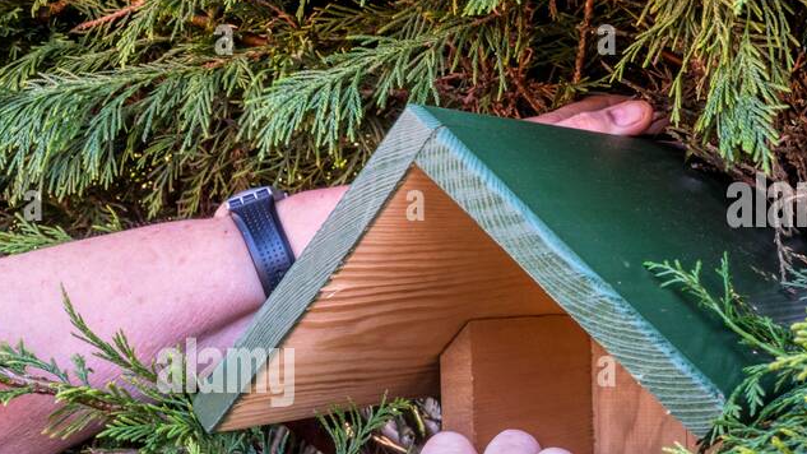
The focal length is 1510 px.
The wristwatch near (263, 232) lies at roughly 66.2 centimeters from the camera.
